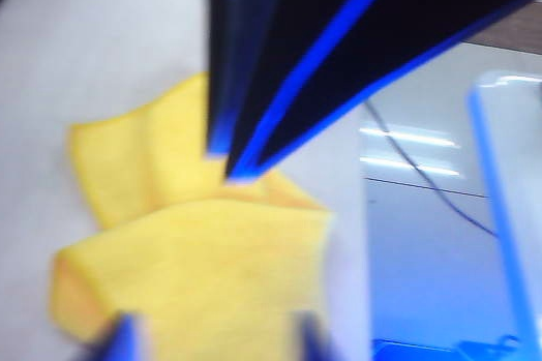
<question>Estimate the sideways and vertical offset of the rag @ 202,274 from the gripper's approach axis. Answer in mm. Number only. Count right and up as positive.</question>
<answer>(-25, -117)</answer>
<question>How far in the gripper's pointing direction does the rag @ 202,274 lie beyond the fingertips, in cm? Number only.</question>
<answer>12.5</answer>
